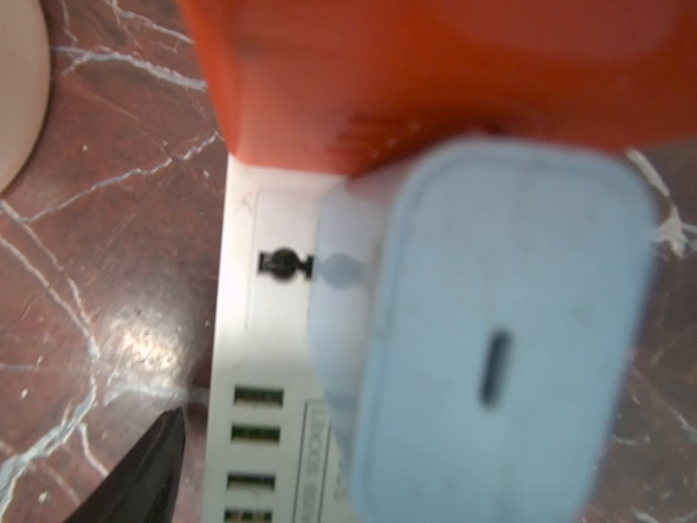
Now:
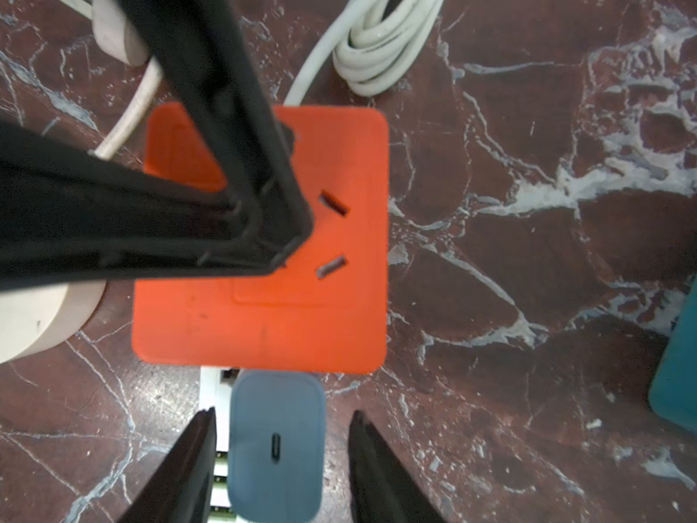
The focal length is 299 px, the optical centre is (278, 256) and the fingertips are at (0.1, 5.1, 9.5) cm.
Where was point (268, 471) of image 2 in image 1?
[466, 425]
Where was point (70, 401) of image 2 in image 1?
out of view
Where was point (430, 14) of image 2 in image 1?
out of view
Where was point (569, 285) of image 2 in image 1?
out of view
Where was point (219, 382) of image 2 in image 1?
[256, 272]
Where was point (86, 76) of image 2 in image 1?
out of view
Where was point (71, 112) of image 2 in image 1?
out of view
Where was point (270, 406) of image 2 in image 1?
[500, 254]
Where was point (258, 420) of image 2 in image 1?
[452, 297]
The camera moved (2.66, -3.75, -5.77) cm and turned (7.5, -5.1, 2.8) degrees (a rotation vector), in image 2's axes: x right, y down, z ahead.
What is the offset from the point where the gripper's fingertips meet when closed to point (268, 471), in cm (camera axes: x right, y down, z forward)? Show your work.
Same point in image 1: (466, 425)
Lens distortion: small
Corrected for the turn = (466, 425) rotated by (-7.5, 5.1, -2.8) degrees = (536, 484)
Parallax in x = 536 - 268 = 268 px
Pixels from centre = 536 - 278 = 258 px
Depth = (focal length * move right - pixels from centre * move ahead) / parallax = (299 * 2.66 - 258 * (-5.77)) / 268 = (795.34 - (-1488.66)) / 268 = 2284 / 268 = 8.5 cm
Right of the camera: about -0.3 cm
Down from the camera: about 5.7 cm
Offset = (right, down, depth) - fingertips = (-0.3, 5.7, 8.5) - (0.1, 5.1, 9.5) = (-0.4, 0.6, -1.0) cm
Would closing now pinch that exact spot? yes
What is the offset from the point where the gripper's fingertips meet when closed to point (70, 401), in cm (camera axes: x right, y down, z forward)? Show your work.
Same point in image 1: out of view, so can't triangulate
Depth by eye: about 16.3 cm
Right of the camera: about -11.3 cm
Down from the camera: about 7.4 cm
Offset = (right, down, depth) - fingertips = (-11.3, 7.4, 16.3) - (0.1, 5.1, 9.5) = (-11.4, 2.3, 6.8) cm
Would closing now pinch that exact spot? no
